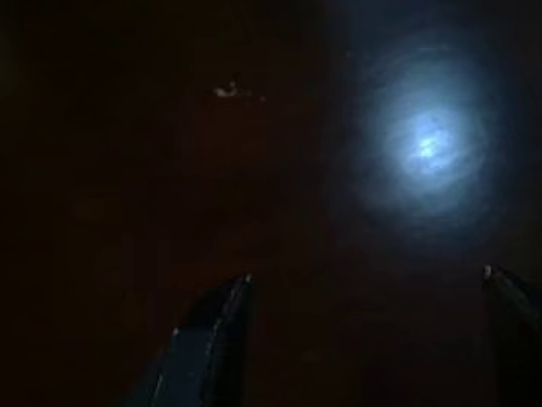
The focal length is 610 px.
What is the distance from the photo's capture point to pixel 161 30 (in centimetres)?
40.3

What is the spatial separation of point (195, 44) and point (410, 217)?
0.654 ft

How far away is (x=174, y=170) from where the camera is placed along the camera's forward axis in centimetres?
30.4

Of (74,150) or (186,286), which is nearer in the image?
(186,286)

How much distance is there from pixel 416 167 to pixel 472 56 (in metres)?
0.080

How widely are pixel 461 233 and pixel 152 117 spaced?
0.607 ft

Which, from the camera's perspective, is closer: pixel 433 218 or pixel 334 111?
pixel 433 218

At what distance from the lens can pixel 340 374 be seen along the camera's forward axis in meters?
0.204

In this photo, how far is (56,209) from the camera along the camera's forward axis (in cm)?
30.9

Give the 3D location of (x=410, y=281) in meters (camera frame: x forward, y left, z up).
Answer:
(0.222, -0.051, -0.029)

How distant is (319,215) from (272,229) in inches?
0.80

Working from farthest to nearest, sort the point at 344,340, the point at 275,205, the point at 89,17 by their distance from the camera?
1. the point at 89,17
2. the point at 275,205
3. the point at 344,340

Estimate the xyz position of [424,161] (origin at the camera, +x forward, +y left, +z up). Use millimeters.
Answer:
(260, -66, 18)

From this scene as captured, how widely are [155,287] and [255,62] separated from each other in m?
0.152

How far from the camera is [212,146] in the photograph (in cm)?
30.8

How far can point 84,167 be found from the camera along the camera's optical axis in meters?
0.326

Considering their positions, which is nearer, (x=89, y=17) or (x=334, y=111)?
(x=334, y=111)

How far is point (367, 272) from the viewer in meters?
0.230

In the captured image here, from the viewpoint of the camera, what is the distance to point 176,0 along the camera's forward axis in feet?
1.397

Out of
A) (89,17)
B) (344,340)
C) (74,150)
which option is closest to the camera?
(344,340)

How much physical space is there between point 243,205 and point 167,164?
5.6cm

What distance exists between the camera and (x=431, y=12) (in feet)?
1.097

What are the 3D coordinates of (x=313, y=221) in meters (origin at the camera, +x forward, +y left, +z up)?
(0.255, -0.018, -0.007)
